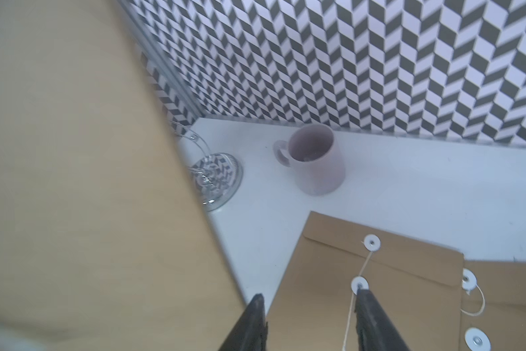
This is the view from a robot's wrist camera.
1. What's the minimum gripper opening that fits around the pink mug at column 317, row 165? Tell me briefly.
The true width of the pink mug at column 317, row 165 is 3.4 inches.
2. Before I go further, how long is the pink mug at column 317, row 165? Tell me briefly.
In real life, the pink mug at column 317, row 165 is about 5.0 inches long.
